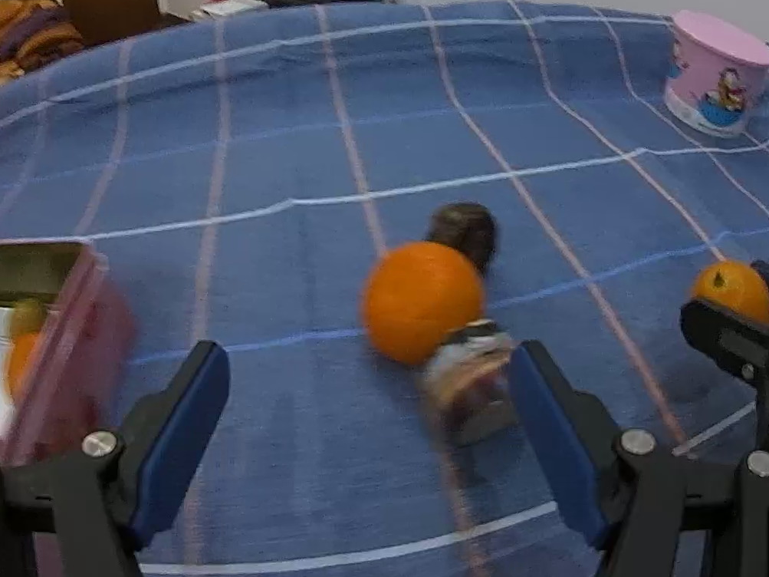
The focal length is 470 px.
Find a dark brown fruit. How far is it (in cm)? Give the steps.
Location: (463, 225)
Opposite edges: (436, 211), (495, 248)
Span in the image = sqrt((495 - 436)**2 + (248 - 211)**2) = 70 px
Actual span ~ 3.1 cm
Depth = focal length * actual span / span in the image = 470 * 3.1 / 70 = 20.8 cm
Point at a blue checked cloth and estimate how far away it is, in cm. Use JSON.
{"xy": [241, 167], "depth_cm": 29.7}
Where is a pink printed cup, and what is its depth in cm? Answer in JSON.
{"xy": [718, 67], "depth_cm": 28.1}
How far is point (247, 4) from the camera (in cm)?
197.5
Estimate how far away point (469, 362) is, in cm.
14.3
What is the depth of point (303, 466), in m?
0.146
